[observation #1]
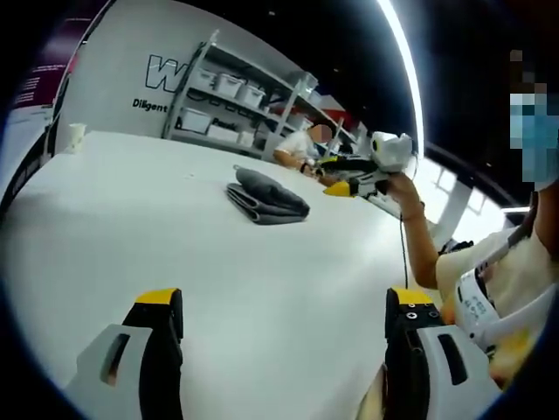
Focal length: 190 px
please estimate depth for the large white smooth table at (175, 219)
27.4 cm
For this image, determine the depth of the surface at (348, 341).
17.5 cm
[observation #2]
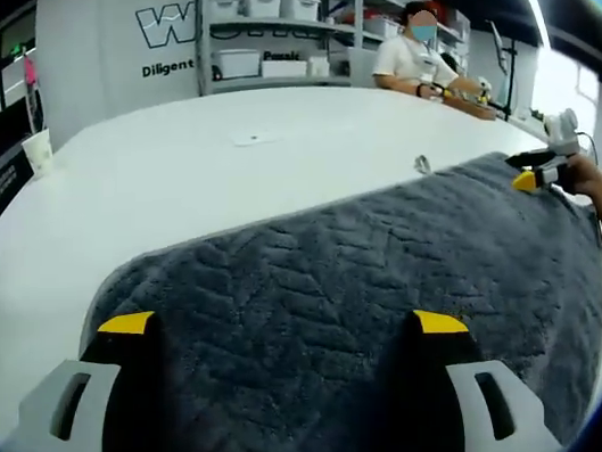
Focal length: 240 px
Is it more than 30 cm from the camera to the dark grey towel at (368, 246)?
Nope
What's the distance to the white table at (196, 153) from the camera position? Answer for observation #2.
30.3 cm
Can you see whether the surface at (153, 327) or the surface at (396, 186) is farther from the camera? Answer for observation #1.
The surface at (396, 186)
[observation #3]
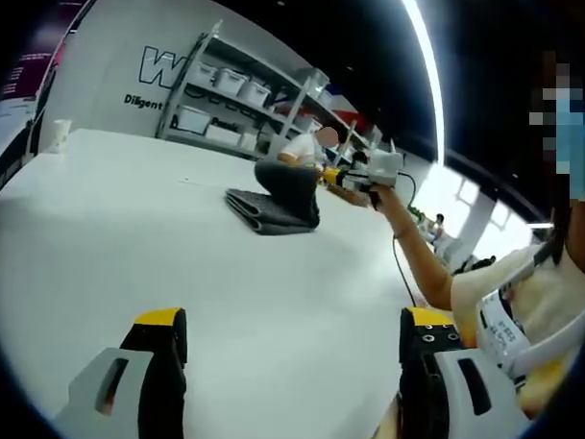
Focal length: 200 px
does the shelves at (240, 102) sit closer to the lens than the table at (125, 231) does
Nope
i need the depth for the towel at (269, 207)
41.6 cm
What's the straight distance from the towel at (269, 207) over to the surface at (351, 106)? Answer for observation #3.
516.2 cm
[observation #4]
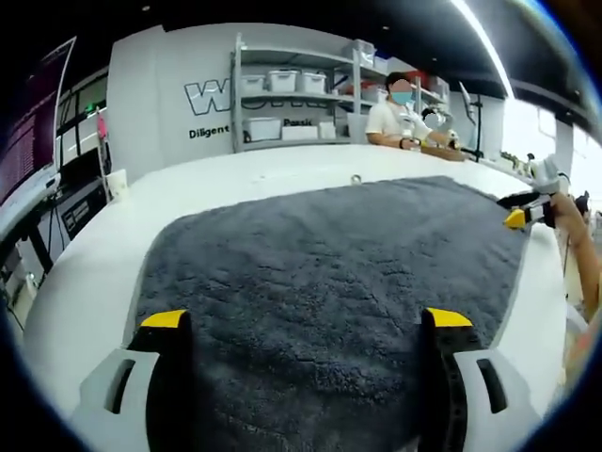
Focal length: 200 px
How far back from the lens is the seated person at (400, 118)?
125.3 cm
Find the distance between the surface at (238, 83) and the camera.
151.8 cm
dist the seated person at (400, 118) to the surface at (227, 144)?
204.5 cm
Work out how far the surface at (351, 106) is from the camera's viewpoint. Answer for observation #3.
444.0 cm
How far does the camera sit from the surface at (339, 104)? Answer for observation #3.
419.6 cm
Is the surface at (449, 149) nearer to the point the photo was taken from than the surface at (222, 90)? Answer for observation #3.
Nope
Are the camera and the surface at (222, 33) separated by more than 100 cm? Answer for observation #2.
Yep
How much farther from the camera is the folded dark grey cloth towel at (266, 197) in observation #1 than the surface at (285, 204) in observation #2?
20.1 cm
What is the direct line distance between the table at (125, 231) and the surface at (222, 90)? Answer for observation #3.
214.9 cm
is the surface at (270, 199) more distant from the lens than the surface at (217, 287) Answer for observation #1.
Yep
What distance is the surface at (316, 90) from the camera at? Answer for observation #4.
192.9 cm
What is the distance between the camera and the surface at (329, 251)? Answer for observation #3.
44.8 cm
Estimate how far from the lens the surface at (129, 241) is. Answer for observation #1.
17.9 cm
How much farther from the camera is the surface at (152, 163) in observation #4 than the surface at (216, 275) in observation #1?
161.4 cm
